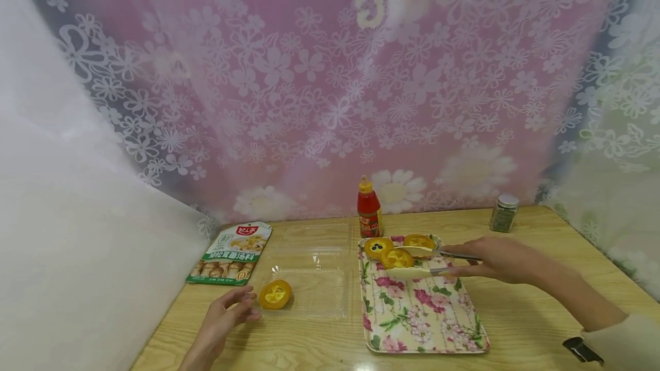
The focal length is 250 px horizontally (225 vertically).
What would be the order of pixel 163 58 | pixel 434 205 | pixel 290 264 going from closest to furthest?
pixel 163 58 < pixel 290 264 < pixel 434 205

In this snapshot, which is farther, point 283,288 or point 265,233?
point 265,233

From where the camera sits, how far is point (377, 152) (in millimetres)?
627

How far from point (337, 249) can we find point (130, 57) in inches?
25.83

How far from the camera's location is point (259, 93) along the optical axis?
520 millimetres

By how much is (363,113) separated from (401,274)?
0.384 m

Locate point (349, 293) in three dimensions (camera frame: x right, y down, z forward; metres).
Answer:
(0.059, 0.273, 0.565)

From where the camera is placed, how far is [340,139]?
59.0 cm

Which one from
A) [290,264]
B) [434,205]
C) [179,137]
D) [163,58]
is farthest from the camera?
[434,205]

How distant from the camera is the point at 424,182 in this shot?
2.277 feet

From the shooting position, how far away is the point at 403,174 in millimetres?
666

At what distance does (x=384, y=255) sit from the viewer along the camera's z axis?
52.3 centimetres

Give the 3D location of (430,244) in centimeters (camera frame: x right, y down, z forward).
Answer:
(26.2, 16.0, 60.5)

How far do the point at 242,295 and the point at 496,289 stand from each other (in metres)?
0.532

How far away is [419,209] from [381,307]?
0.363 metres

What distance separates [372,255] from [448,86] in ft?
1.492

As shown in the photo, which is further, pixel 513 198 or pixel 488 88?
pixel 513 198

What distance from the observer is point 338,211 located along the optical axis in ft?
2.546

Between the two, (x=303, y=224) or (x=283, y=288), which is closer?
(x=283, y=288)

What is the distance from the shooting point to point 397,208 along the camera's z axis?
2.458ft

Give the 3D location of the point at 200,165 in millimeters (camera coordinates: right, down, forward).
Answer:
(-322, -60, 649)

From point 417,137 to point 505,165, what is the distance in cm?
25.1

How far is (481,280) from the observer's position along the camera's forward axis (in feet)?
1.732
